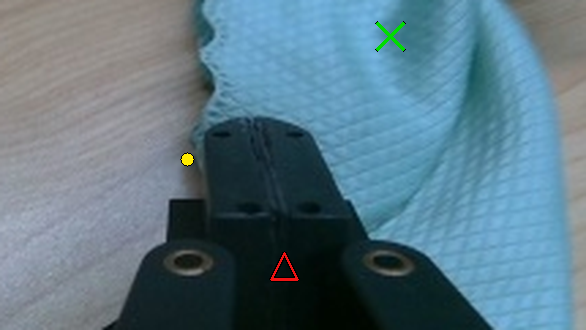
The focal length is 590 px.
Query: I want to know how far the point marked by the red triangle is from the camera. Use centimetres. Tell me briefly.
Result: Close to 8.1 centimetres.
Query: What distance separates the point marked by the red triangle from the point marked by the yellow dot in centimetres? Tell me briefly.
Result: ~5.0 centimetres
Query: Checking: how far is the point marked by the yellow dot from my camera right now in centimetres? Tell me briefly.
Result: Somewhere near 12.4 centimetres.
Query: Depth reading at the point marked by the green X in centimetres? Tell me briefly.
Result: Roughly 13.8 centimetres from the viewpoint.
